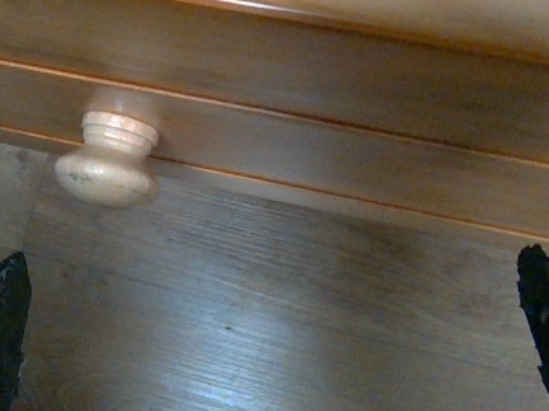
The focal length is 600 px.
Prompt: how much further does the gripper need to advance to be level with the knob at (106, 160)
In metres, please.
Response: About 0.04 metres.

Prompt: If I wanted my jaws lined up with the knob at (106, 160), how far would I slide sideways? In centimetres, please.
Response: 3 centimetres left.

